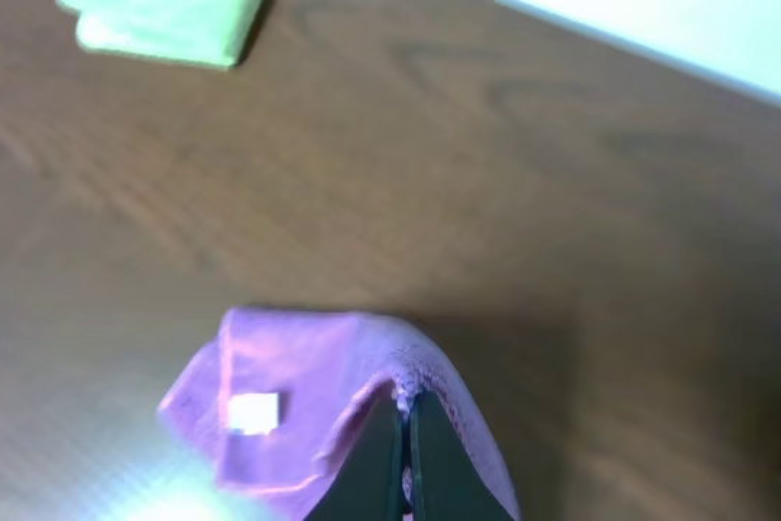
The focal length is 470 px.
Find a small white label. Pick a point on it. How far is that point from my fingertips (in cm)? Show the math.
Where the fingertips would meet: pixel (397, 431), depth ~ 9.5 cm
Small white label: pixel (252, 410), depth ~ 29.5 cm
Forward = object depth - fingertip depth = 29.5 - 9.5 = 20.0 cm
Right of the fingertips ~ -9.2 cm
Down from the fingertips ~ 6.1 cm
Distance = sqrt(forward**2 + right**2 + down**2) = sqrt(20.0**2 + (-9.2)**2 + 6.1**2) = 22.8 cm
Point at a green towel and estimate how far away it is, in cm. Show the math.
Location: (191, 31)
Opposite edges: (77, 34), (246, 34)
Size in the image = 246 - 77 = 169 px
True size ~ 15.3 cm
Depth = focal length * true size / size in the image = 470 * 15.3 / 169 = 42.6 cm
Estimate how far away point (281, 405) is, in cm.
29.6
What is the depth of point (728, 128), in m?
0.380
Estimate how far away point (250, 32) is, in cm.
43.1
